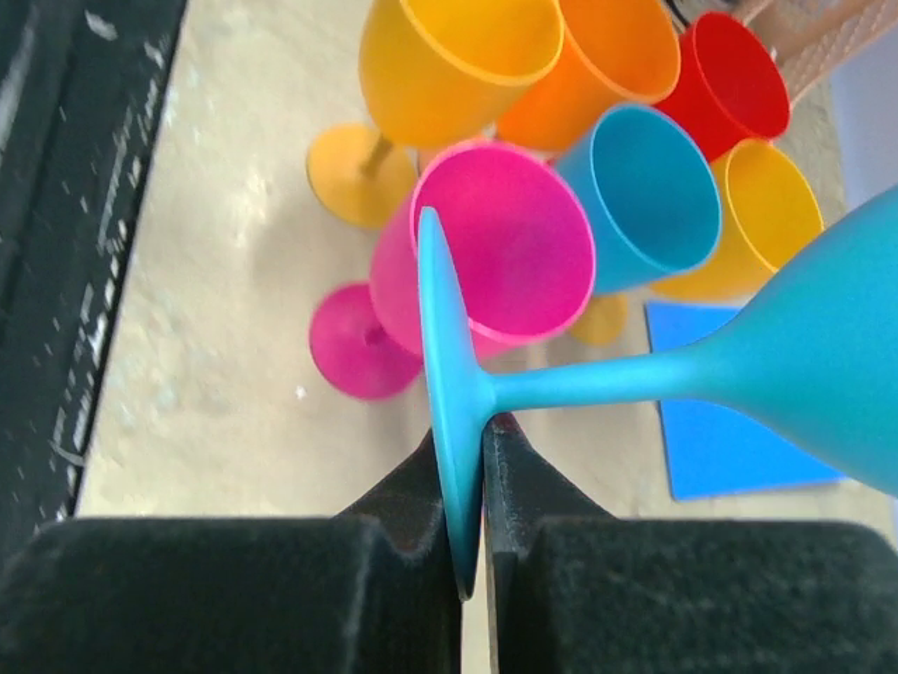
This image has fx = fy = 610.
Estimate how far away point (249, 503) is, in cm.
32.2
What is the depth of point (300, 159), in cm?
38.2
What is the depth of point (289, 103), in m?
0.386
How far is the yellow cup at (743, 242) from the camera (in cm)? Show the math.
Physical size: about 9.4 cm
Edges: (714, 302), (786, 158)
Size in the image = sqrt((786 - 714)^2 + (302 - 158)^2) = 161 px
Distance from the camera = focal length * physical size / size in the image = 610 * 9.4 / 161 = 35.6 cm
